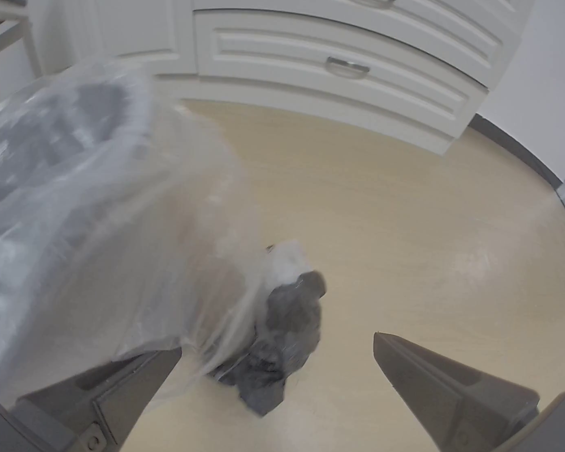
Need depth of pixel (319, 122) from the camera.
Answer:
56.9 cm
Please estimate how far pixel (419, 154) lies from pixel (317, 384).
Answer:
66.1 cm
Pick the farther one: pixel (411, 126) or pixel (309, 261).
Answer:
Pixel (411, 126)
What's the depth to pixel (317, 384)?
Answer:
21.8 cm
farther from camera: pixel (419, 154) than pixel (456, 202)? (yes/no)
Answer:
Yes
